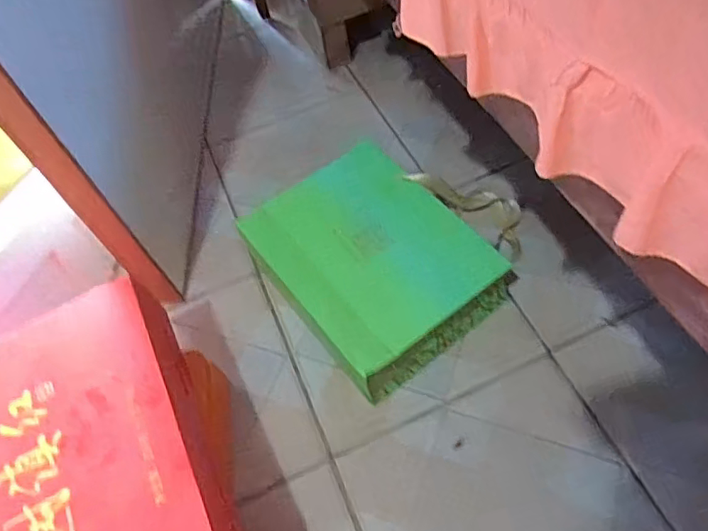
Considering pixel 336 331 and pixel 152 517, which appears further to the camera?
pixel 336 331

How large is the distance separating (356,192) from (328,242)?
82mm

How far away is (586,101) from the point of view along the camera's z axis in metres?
0.34

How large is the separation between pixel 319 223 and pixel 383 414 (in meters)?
0.26

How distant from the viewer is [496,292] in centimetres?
72.7

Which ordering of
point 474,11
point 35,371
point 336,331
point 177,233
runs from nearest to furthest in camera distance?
point 474,11
point 35,371
point 336,331
point 177,233

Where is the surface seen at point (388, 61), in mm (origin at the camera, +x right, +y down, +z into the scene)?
(64, -380, 1034)

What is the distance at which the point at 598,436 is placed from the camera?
637mm

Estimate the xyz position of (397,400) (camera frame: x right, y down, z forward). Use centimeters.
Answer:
(5.4, 16.7, 68.5)

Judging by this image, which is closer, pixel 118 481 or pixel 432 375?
pixel 118 481

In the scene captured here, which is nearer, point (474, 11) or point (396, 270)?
point (474, 11)

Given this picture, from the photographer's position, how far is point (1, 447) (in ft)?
1.75

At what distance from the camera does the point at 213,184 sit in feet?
3.06

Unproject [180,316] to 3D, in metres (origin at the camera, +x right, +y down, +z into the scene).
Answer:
(-0.244, 0.072, 0.793)

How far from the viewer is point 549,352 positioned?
2.297 ft

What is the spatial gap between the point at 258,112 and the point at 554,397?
690 millimetres

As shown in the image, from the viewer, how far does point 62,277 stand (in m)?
0.76

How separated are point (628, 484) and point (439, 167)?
0.53 metres

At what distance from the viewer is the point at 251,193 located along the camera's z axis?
0.92 m

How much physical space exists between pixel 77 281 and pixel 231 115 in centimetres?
51.7

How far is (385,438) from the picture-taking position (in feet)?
2.18

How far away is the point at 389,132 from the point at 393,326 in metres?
0.42

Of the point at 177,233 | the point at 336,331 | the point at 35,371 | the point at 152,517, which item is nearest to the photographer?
the point at 152,517
